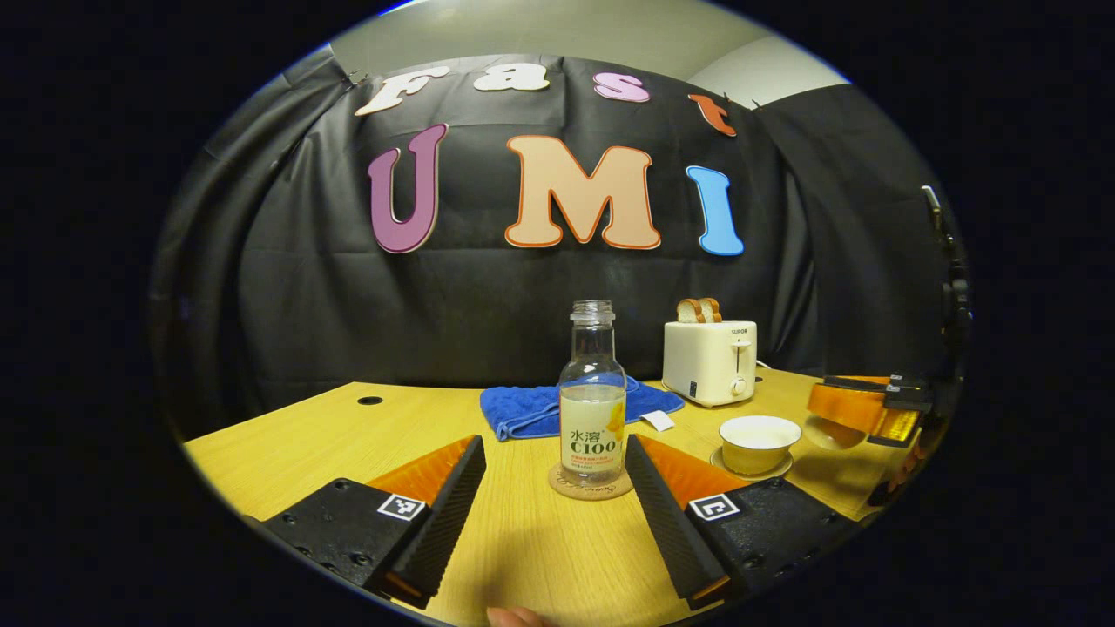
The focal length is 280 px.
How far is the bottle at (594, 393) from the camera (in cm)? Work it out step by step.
Physical size ~ 5.1 cm
Opposite edges: (559, 393), (625, 393)
Apparent size = 625 - 559 = 66 px
Depth = focal length * physical size / apparent size = 280 * 5.1 / 66 = 21.6 cm
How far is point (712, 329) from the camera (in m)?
0.390
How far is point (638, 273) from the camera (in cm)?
56.0
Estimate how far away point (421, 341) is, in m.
0.517
